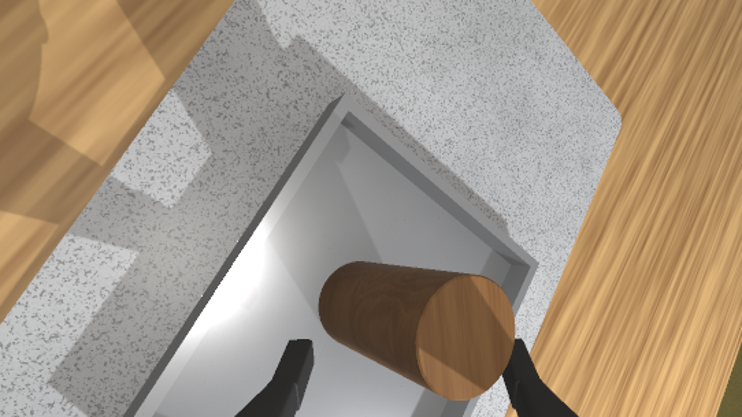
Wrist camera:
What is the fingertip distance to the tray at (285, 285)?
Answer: 0.059 meters
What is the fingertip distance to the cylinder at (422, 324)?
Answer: 0.049 meters
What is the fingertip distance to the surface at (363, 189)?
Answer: 0.078 meters
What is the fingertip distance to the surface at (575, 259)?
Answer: 0.168 meters
